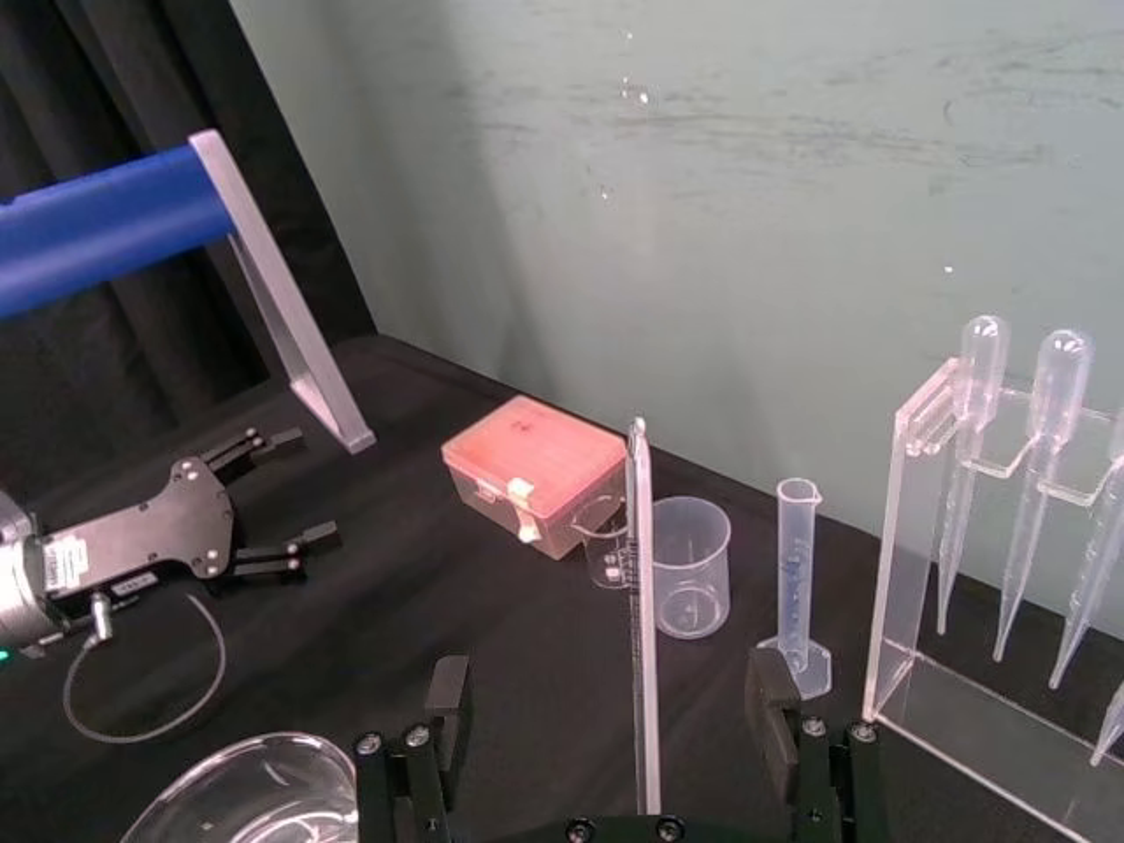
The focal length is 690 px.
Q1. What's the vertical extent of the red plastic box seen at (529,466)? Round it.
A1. Its top is 2 in up.

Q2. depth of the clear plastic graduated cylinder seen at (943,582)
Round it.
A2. About 11 in from the camera.

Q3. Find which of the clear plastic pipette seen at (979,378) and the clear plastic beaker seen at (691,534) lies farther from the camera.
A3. I think the clear plastic beaker.

